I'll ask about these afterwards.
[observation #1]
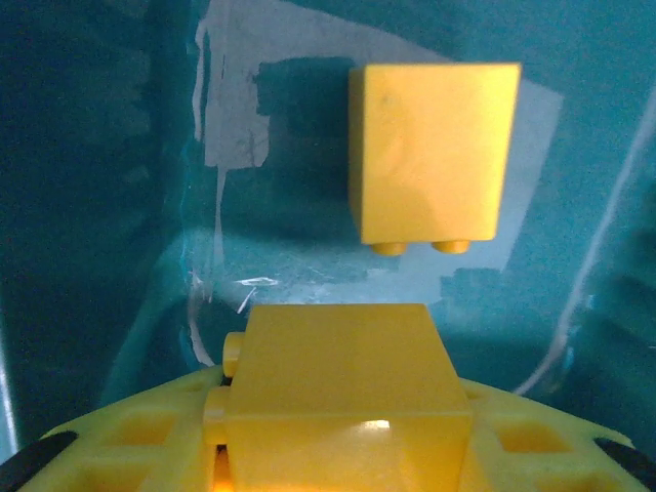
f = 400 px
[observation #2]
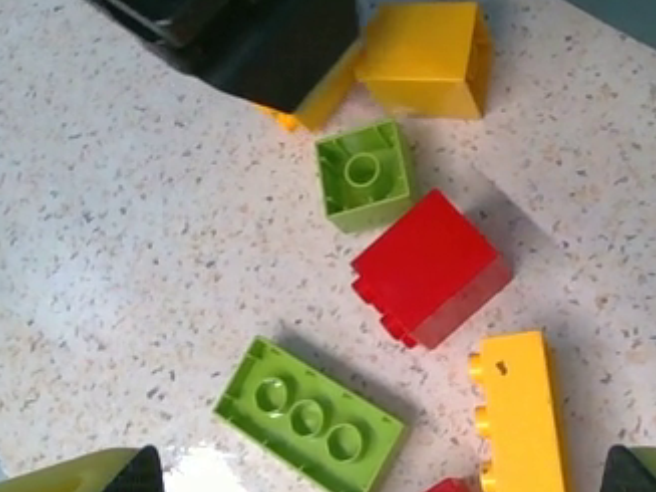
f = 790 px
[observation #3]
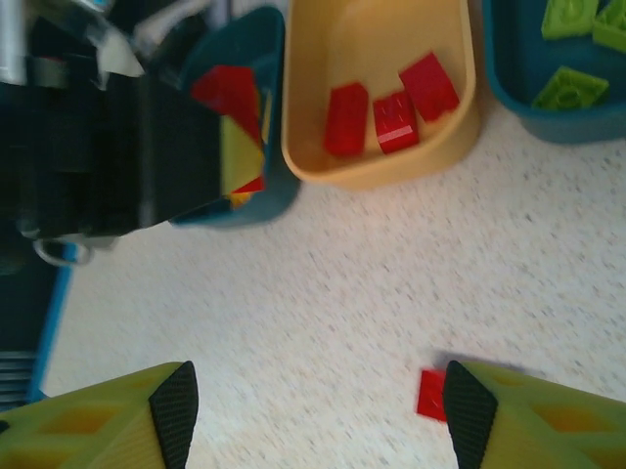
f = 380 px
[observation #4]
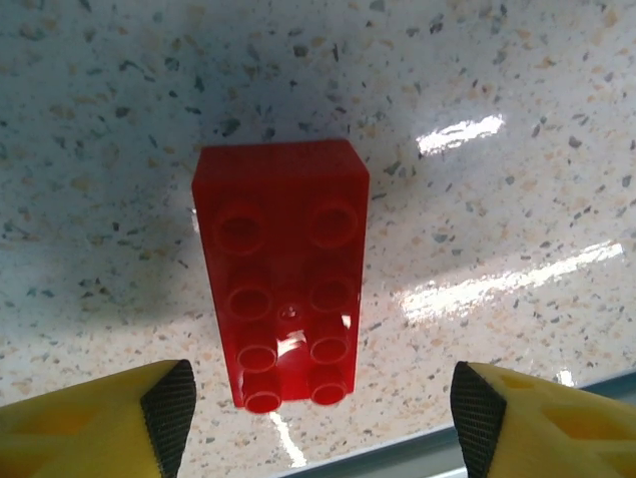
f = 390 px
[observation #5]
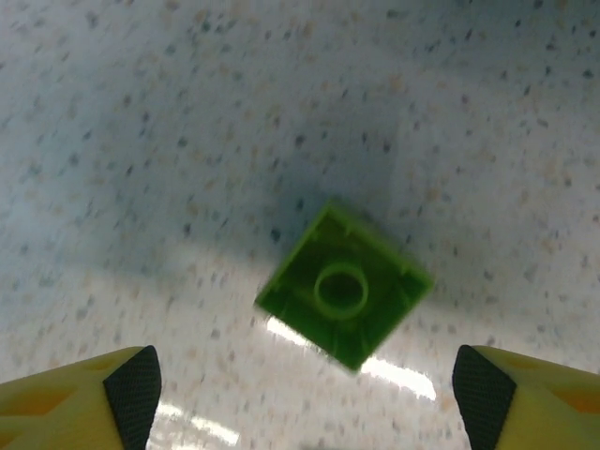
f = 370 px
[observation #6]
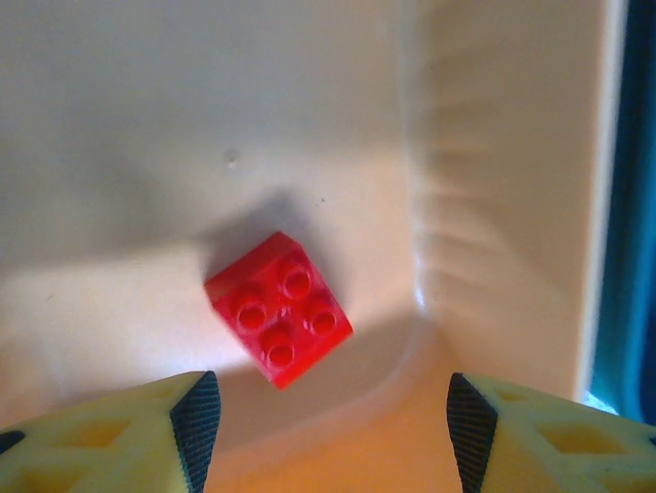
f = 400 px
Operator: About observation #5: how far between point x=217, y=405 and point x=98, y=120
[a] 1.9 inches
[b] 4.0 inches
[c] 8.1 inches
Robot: [b]
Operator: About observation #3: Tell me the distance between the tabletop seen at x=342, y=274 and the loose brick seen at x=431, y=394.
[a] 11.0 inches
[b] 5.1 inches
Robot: [b]
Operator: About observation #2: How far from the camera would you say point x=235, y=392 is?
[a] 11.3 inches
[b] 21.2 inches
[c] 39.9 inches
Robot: [a]
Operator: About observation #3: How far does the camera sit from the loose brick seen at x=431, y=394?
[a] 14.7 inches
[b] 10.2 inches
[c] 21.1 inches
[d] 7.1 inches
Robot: [b]
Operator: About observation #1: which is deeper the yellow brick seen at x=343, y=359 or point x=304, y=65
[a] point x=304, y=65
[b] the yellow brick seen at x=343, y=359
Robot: [a]
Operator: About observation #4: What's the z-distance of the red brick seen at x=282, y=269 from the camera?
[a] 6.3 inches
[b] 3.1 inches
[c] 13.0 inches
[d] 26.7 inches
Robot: [b]
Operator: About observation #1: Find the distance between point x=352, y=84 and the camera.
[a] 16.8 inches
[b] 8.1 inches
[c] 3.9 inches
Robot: [c]
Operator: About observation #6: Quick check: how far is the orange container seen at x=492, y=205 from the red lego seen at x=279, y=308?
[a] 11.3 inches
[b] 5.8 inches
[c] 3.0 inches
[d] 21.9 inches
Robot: [c]
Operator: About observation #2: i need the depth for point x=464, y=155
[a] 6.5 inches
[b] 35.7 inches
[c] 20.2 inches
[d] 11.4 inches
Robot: [d]
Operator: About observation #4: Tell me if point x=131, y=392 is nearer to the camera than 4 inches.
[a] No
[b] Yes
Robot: [b]
